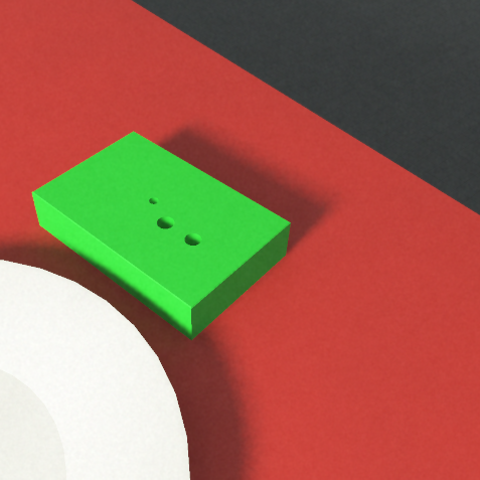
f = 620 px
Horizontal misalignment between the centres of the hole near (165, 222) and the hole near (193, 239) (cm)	1.8 cm
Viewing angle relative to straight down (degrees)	44 degrees
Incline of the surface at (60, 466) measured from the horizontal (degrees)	1 degree
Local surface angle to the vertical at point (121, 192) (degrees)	90 degrees
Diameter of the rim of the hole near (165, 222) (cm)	0.9 cm
